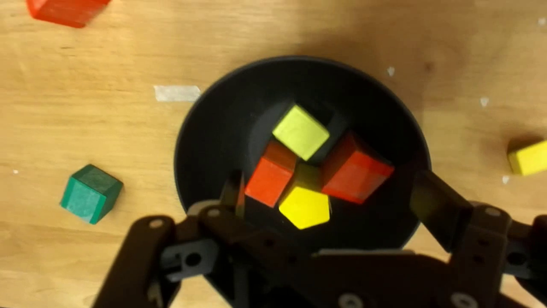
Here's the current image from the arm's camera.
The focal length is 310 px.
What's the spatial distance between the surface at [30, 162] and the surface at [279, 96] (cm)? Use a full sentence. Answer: The distance of the surface at [30, 162] from the surface at [279, 96] is about 26.6 cm.
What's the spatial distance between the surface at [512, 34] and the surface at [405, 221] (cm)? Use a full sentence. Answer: The distance of the surface at [512, 34] from the surface at [405, 221] is about 14.7 cm.
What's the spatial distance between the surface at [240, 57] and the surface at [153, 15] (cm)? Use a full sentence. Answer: The distance of the surface at [240, 57] from the surface at [153, 15] is about 7.4 cm.
